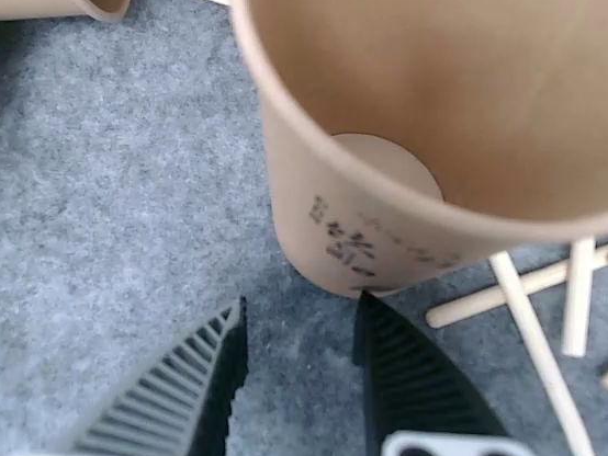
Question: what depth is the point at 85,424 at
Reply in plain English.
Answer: The point at 85,424 lies at roughly 0.082 metres from the camera.

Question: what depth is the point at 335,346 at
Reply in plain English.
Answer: The point at 335,346 lies at roughly 0.136 metres from the camera.

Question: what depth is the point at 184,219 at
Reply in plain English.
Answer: The point at 184,219 lies at roughly 0.142 metres from the camera.

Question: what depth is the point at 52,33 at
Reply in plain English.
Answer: The point at 52,33 lies at roughly 0.154 metres from the camera.

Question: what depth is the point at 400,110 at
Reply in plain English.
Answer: The point at 400,110 lies at roughly 0.131 metres from the camera.

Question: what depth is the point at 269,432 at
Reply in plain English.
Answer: The point at 269,432 lies at roughly 0.132 metres from the camera.

